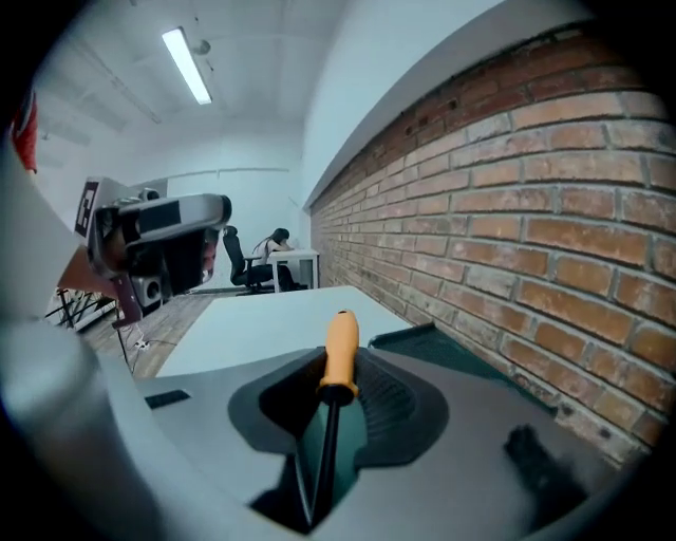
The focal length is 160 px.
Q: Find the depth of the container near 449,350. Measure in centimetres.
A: 21.2 centimetres
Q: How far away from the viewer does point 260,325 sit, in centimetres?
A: 40.5 centimetres
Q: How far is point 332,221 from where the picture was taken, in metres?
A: 1.404 metres
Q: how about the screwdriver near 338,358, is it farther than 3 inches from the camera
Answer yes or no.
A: yes
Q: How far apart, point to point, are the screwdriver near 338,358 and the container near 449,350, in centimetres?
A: 22.1 centimetres
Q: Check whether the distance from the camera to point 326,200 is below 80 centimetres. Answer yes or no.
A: no
